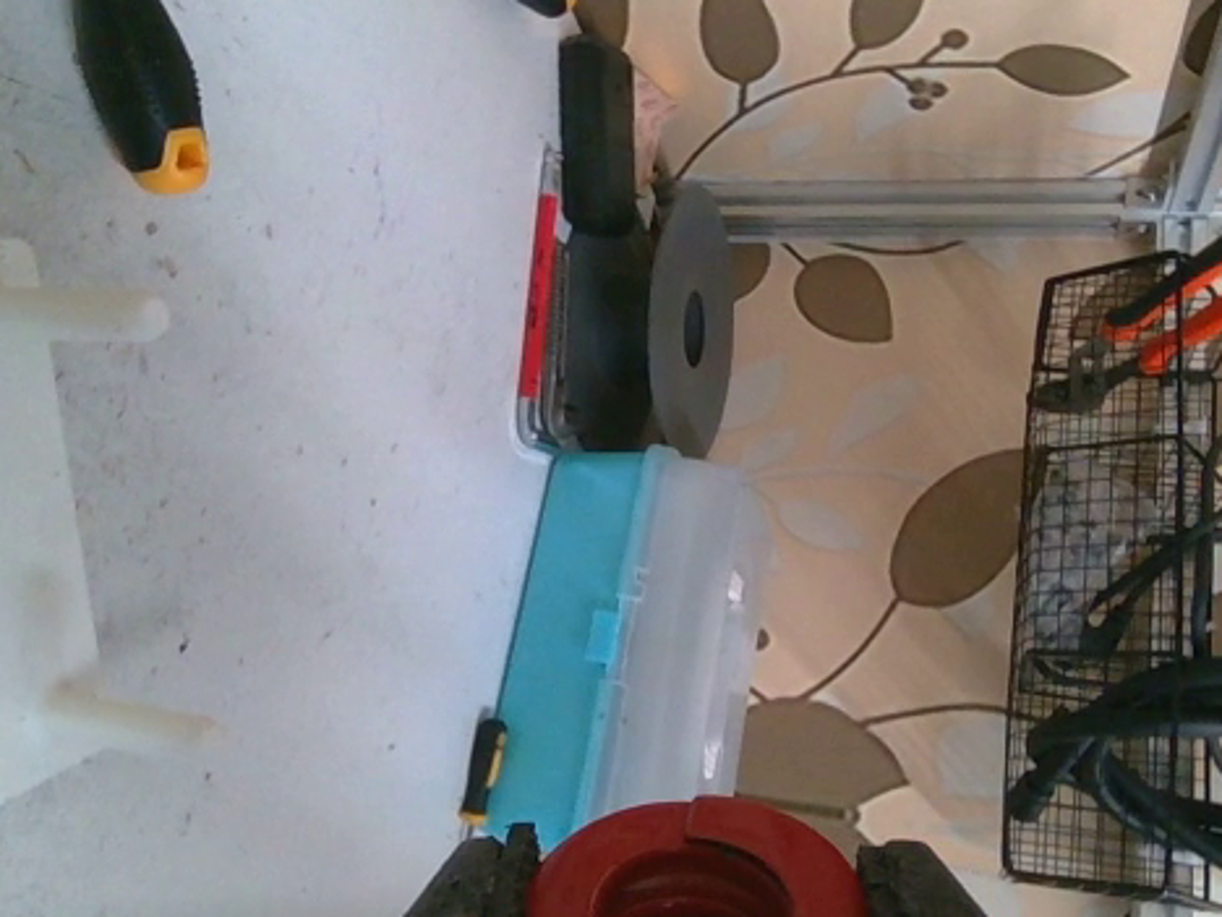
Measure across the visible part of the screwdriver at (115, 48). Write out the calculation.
Actual size ≈ 3.2 cm
Endpoints: (78, 61), (175, 29)
Size in pixels = √((175 - 78)² + (61 - 29)²) = 102 px
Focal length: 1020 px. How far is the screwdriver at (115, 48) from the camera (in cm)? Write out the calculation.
Depth = focal length · actual size / size in pixels = 1020 · 3.2 / 102 = 32.0 cm
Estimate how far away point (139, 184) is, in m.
0.335
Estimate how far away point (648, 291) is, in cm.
66.1
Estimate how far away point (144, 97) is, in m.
0.317
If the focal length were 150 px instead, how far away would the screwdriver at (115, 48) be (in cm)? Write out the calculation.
Depth = focal length · actual size / size in pixels = 150 · 3.2 / 102 = 4.7 cm
